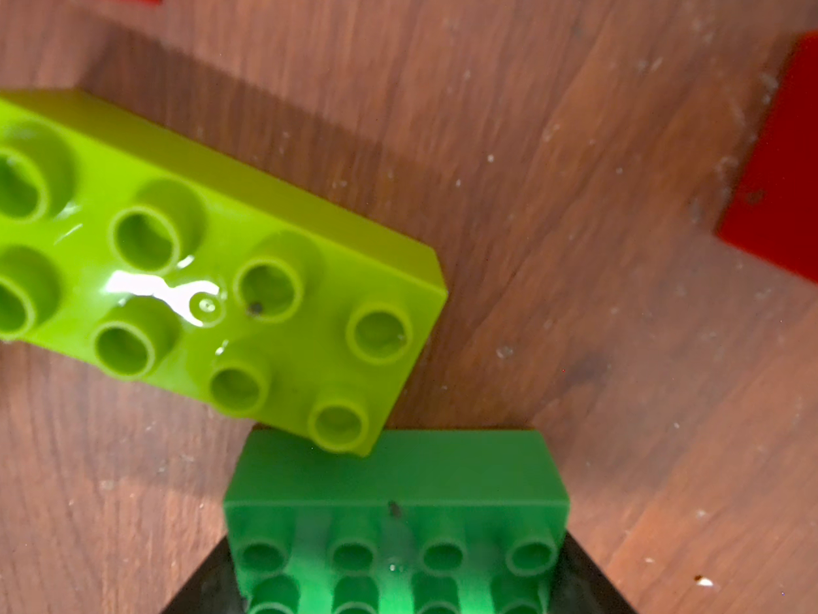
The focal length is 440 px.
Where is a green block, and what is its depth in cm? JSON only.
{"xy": [425, 532], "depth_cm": 8.2}
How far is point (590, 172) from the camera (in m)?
0.08
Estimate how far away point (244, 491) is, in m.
0.08
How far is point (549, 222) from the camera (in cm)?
8.1
